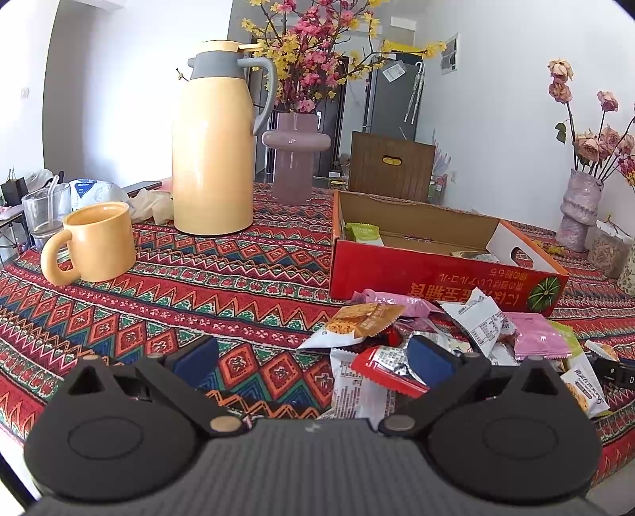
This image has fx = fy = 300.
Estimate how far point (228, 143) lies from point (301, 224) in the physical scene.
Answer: 19.0 cm
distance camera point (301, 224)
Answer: 51.4 cm
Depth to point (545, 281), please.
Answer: 28.9 cm
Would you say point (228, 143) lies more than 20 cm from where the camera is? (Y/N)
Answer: Y
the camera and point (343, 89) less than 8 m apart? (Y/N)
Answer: Y
